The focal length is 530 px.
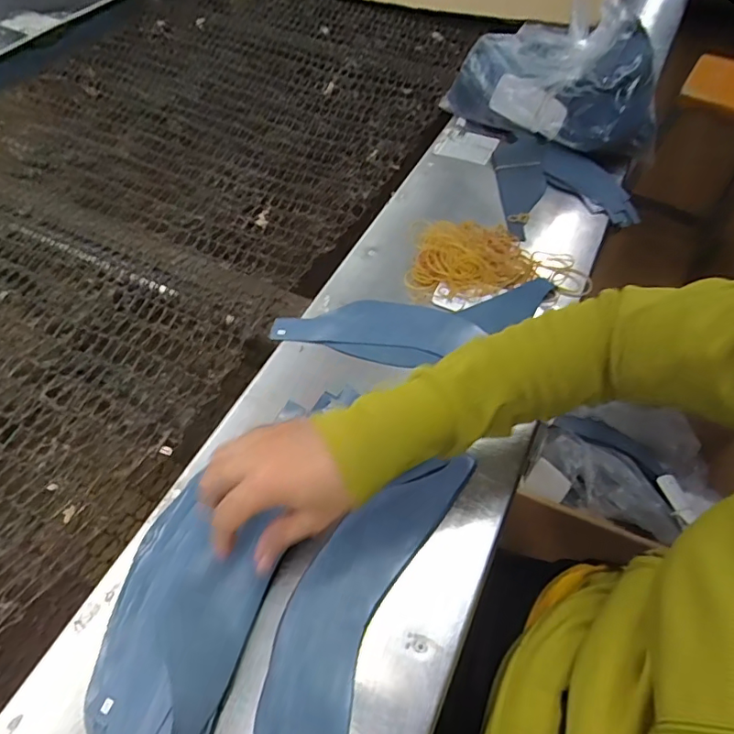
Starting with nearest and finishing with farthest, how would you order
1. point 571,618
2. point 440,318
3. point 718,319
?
point 718,319, point 571,618, point 440,318

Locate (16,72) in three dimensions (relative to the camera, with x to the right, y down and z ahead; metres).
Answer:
(-0.604, -0.508, 0.907)

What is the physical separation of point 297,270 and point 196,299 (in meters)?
0.123

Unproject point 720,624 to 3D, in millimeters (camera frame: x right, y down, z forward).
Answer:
(153, 111, 232)

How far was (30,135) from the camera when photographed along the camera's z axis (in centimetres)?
80.5

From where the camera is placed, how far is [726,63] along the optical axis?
4.533 ft

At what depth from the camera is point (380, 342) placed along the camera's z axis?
547 mm

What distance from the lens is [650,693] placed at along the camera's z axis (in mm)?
288

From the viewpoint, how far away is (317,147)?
818mm

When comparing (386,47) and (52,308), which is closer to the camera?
(52,308)

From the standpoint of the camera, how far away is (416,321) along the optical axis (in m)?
0.567

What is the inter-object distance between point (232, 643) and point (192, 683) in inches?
1.23

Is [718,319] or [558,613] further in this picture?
[558,613]

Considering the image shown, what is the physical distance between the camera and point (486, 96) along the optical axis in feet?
2.457

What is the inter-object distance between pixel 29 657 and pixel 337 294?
1.714 feet

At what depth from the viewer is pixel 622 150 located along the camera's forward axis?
73.1cm

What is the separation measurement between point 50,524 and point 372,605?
291 millimetres

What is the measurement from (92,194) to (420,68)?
60.7 centimetres

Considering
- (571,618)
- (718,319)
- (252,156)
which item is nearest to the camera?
(718,319)

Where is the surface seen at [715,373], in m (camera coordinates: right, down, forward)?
(0.195, 0.004, 0.298)

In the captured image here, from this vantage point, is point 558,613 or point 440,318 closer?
point 558,613

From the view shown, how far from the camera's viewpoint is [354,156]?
31.84 inches

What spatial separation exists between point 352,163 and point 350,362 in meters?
0.398
